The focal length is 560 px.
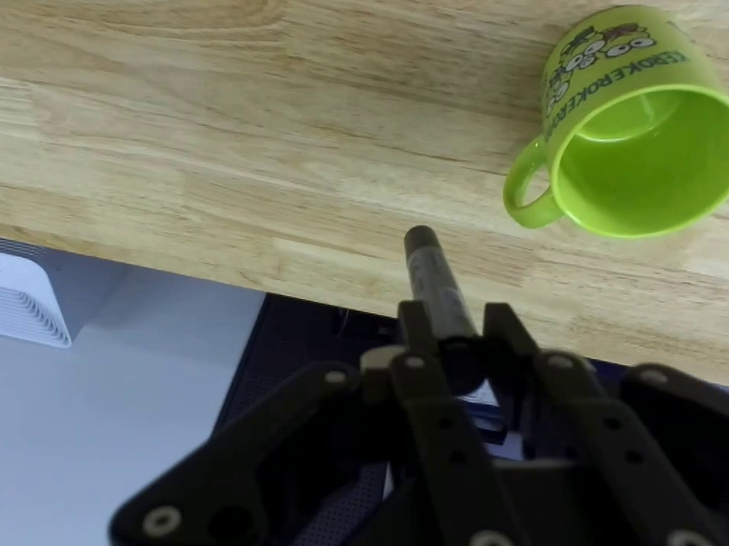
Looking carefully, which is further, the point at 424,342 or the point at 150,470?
the point at 150,470

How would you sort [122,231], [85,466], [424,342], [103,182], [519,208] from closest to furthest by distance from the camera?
1. [424,342]
2. [519,208]
3. [103,182]
4. [122,231]
5. [85,466]

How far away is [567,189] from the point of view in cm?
29.4

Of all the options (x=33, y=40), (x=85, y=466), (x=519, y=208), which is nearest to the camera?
(x=519, y=208)

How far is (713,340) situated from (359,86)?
361 millimetres

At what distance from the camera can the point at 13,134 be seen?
42.7 cm

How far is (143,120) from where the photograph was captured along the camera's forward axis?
1.311 ft

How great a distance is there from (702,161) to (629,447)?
0.247 meters

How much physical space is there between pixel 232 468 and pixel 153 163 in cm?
38.1

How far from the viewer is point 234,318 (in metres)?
1.126

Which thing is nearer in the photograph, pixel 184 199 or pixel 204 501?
pixel 204 501

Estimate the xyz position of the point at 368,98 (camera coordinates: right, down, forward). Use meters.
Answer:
(0.003, -0.113, 0.362)

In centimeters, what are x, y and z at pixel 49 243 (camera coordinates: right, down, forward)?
(-29.0, -2.8, 51.1)

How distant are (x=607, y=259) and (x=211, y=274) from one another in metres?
0.335

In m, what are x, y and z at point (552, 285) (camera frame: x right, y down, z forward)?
(0.152, 0.010, 0.452)

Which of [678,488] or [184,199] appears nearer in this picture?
[678,488]

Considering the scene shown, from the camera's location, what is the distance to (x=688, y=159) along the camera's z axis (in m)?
0.296

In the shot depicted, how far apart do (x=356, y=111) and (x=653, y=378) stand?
0.949ft

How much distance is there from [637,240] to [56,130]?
0.439m

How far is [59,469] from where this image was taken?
3.020 feet

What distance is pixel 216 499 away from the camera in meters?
0.086

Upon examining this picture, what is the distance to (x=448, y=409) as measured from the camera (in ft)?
0.335

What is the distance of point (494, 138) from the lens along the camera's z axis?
1.210 ft
